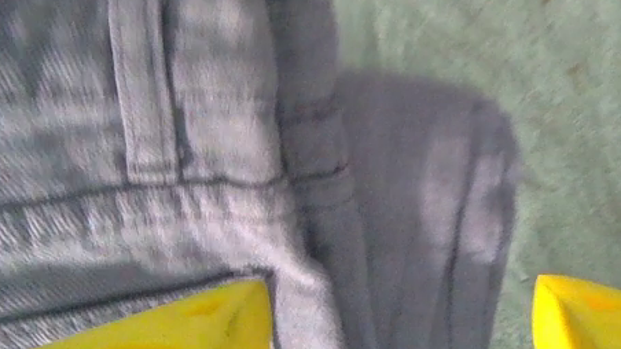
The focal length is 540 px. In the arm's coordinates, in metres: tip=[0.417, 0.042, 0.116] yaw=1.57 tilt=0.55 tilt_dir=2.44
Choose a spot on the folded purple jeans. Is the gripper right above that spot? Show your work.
Folded purple jeans: pixel (150, 160)
Spot straight below the gripper: (309, 216)
Gap right in the picture ≈ -0.043 m
Gap up in the picture ≈ 0.019 m
Picture right, in the arm's axes = (cos(yaw), sin(yaw)) = (cos(1.57), sin(1.57)) = (0.001, 1.000)
Picture up, in the arm's axes = (-sin(yaw), cos(yaw)) = (-1.000, 0.001)
Move = gap right × picture right + gap up × picture up = -0.043 × (0.001, 1.000) + 0.019 × (-1.000, 0.001) = (-0.019, -0.043) m
Goal = tip + move = (0.417, 0.042) + (-0.019, -0.043) = (0.398, -0.001) m
Length of the move = √((-0.019)² + (-0.043)²) = 0.047 m
Lined up (within 0.02 m)? 0.047 ≥ 0.02, so no
